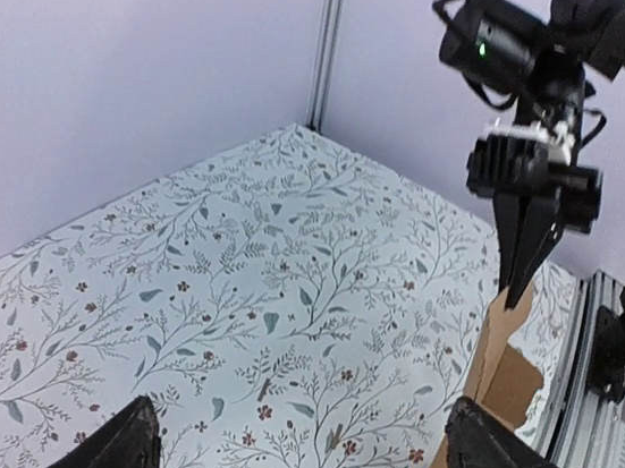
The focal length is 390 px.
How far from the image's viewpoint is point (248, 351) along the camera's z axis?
0.430 meters

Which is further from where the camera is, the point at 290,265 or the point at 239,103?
the point at 239,103

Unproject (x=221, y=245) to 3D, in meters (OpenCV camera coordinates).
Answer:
(-0.132, 0.017, 0.554)

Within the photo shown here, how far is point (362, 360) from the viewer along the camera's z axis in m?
0.443

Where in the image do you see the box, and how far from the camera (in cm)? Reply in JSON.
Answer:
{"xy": [504, 366], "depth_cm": 27.9}

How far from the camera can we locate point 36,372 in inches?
13.71

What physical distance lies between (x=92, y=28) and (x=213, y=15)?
21.6 cm

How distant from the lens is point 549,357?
471mm

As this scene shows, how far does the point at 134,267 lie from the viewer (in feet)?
1.621

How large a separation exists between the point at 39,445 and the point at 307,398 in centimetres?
29.9

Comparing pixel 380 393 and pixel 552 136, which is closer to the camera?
pixel 552 136

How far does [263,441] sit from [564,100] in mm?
406

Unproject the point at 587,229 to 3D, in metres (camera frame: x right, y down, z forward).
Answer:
(0.204, -0.002, 0.239)

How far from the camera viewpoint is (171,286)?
0.483 metres

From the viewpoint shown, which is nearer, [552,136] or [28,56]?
[552,136]

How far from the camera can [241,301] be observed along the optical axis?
48.3cm

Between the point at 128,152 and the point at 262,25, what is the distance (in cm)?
34.3

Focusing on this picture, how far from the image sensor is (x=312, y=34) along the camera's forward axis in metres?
0.773
